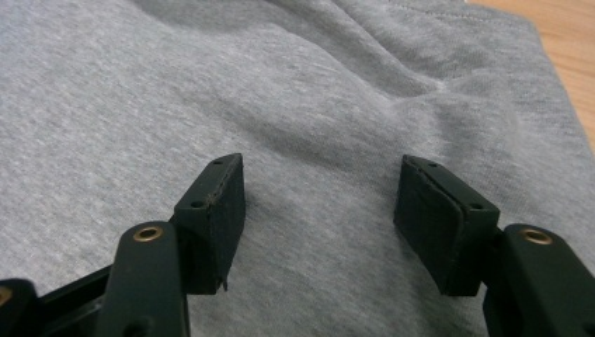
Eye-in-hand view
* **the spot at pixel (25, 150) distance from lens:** 11.5 centimetres
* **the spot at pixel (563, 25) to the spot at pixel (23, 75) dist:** 27.3 centimetres
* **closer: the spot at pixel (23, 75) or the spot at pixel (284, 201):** the spot at pixel (284, 201)
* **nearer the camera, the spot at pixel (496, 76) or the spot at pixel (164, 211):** the spot at pixel (164, 211)
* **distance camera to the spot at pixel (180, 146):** 11.8 centimetres
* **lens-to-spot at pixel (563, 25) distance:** 16.1 centimetres
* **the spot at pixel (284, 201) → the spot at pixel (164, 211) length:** 4.0 centimetres
